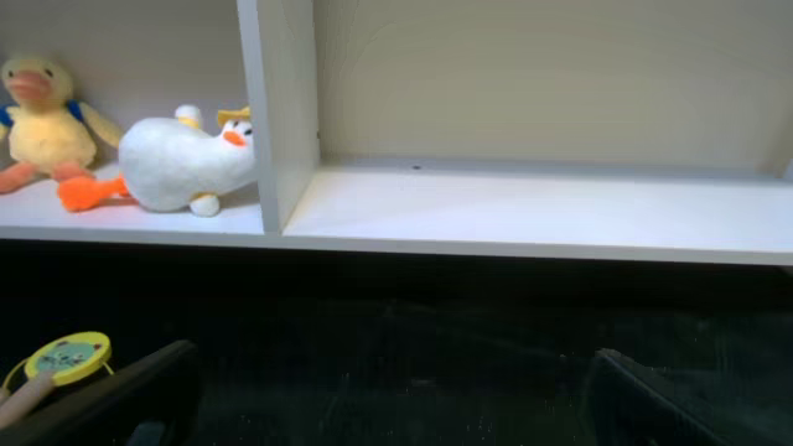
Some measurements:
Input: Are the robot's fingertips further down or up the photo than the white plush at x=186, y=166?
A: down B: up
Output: A
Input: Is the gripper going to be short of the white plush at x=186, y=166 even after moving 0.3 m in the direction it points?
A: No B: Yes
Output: A
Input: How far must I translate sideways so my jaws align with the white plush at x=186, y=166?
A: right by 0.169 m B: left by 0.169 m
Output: B
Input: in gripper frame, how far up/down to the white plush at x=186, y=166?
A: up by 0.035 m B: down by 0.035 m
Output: B
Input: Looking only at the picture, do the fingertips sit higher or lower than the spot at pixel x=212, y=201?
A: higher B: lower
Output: B
